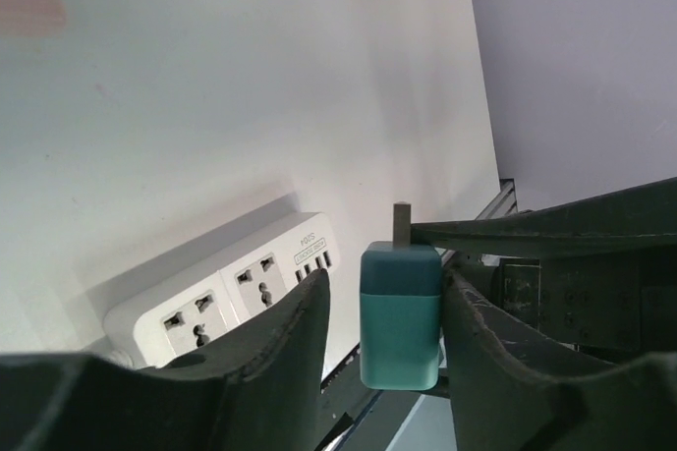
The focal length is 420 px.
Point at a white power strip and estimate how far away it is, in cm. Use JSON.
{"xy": [219, 293], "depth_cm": 24.7}
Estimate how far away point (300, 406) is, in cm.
10.1
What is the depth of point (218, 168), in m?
0.28
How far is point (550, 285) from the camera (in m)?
0.19
